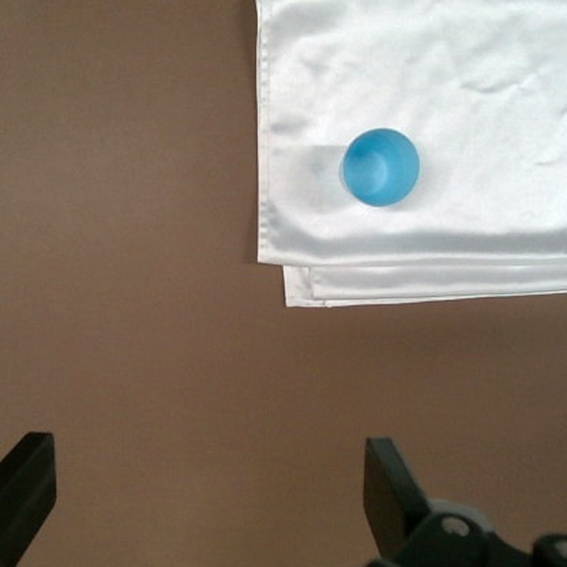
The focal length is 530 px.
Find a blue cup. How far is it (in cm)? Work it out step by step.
Location: (380, 161)
Edge pixels: (353, 194), (408, 139)
Size in the image = sqrt((408 - 353)^2 + (194 - 139)^2) = 78 px
Real size ≈ 7.9 cm
Distance from the camera = focal length * real size / size in the image = 530 * 7.9 / 78 = 53.7 cm
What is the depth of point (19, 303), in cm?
61.8
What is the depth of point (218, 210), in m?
0.602
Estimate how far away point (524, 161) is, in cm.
58.5
